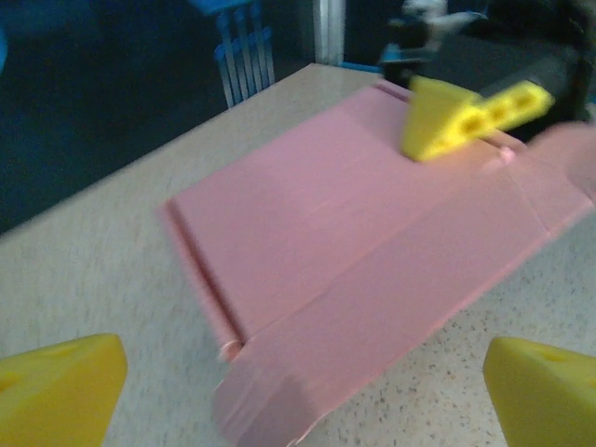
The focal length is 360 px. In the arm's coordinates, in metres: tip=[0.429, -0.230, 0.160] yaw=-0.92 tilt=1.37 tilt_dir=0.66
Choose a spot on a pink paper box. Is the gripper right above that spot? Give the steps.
Pink paper box: at (330, 250)
Spot straight below the gripper: (307, 413)
Offset right in the picture: about 0.010 m
Offset up in the picture: about 0.061 m
Picture right, in the arm's axes = (cos(yaw), sin(yaw)) = (cos(-0.92), sin(-0.92)) = (0.606, -0.796)
Picture up, in the arm's axes = (-sin(yaw), cos(yaw)) = (0.796, 0.606)
Move = offset right * picture right + offset up * picture up = 0.010 * (0.606, -0.796) + 0.061 * (0.796, 0.606) = (0.055, 0.029) m
Target = tip + move = (0.429, -0.230) + (0.055, 0.029) = (0.484, -0.201) m
Distance to move = sqrt(0.055^2 + 0.029^2) = 0.062 m
Lined up (within 0.02 m)? 0.062 >= 0.02, so no
